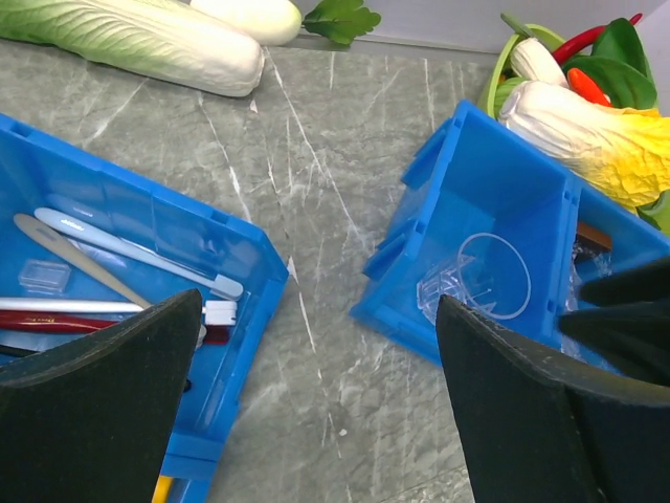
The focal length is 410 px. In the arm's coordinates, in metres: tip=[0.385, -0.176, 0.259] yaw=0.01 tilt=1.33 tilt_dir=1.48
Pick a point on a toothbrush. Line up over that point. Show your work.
Toothbrush: pixel (66, 224)
Going straight down, the gripper lands at: (237, 374)
Gap right in the picture ≈ -0.150 m
Gap up in the picture ≈ 0.117 m
Picture right, in the arm's axes = (cos(yaw), sin(yaw)) = (cos(0.01), sin(0.01)) = (1.000, 0.010)
Picture up, in the arm's axes = (-sin(yaw), cos(yaw)) = (-0.010, 1.000)
Move = gap right × picture right + gap up × picture up = -0.150 × (1.000, 0.010) + 0.117 × (-0.010, 1.000) = (-0.151, 0.116) m
New position = tip + move = (0.385, -0.176) + (-0.151, 0.116) = (0.234, -0.060) m
Distance to move = √((-0.151)² + 0.116²) = 0.190 m
Lined up to begin with (within 0.02 m)? 0.190 ≥ 0.02, so no
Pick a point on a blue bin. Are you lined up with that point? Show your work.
Blue bin: pixel (45, 172)
Going straight down, the gripper lands at: (237, 374)
Gap right in the picture ≈ -0.155 m
Gap up in the picture ≈ 0.127 m
Picture right, in the arm's axes = (cos(yaw), sin(yaw)) = (cos(0.01), sin(0.01)) = (1.000, 0.010)
Picture up, in the arm's axes = (-sin(yaw), cos(yaw)) = (-0.010, 1.000)
Move = gap right × picture right + gap up × picture up = -0.155 × (1.000, 0.010) + 0.127 × (-0.010, 1.000) = (-0.156, 0.125) m
New position = tip + move = (0.385, -0.176) + (-0.156, 0.125) = (0.229, -0.051) m
Distance to move = √((-0.156)² + 0.125²) = 0.200 m
Lined up (within 0.02 m)? 0.200 ≥ 0.02, so no
